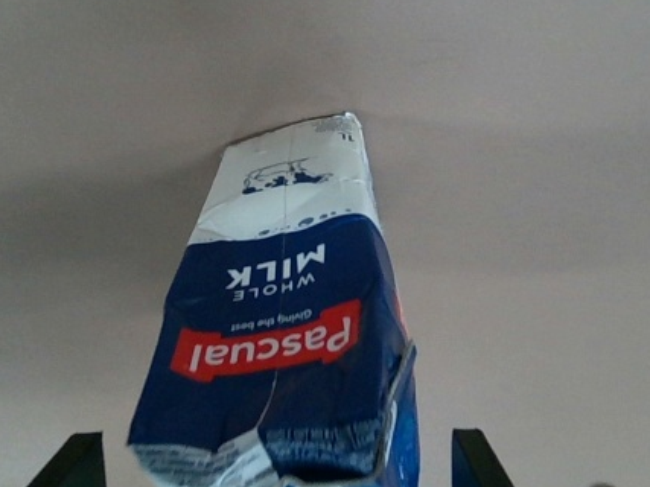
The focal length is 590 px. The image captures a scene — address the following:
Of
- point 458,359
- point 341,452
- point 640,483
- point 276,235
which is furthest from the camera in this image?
point 640,483

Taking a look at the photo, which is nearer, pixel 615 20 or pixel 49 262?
pixel 615 20

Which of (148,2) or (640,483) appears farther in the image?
(640,483)

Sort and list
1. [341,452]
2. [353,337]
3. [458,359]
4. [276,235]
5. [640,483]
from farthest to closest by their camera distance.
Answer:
[640,483], [458,359], [276,235], [353,337], [341,452]

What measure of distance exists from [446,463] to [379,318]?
31.9cm

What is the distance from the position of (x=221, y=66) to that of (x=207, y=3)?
0.098ft

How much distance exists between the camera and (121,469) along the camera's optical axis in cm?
43.2

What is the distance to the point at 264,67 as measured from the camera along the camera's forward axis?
292 mm

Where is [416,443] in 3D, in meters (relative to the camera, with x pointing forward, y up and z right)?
(0.189, -0.063, 0.029)

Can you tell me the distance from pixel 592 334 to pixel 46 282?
0.345 meters

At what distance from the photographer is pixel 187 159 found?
0.314m

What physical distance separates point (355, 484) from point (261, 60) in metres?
0.213

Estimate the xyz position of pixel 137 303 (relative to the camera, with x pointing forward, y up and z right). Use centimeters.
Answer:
(35.9, -3.7, -11.4)

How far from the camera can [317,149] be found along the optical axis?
0.264 metres

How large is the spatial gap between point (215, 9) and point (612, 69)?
202mm

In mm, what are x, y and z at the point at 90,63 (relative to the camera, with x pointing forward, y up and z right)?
(287, 89, -116)

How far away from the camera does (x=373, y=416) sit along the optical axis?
141 millimetres

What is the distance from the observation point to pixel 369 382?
14.8 centimetres

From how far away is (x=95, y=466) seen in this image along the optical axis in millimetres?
144

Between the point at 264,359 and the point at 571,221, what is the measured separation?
24.7cm

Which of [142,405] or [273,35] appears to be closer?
[142,405]

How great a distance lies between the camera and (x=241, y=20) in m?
0.280

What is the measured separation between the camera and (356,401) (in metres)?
0.144
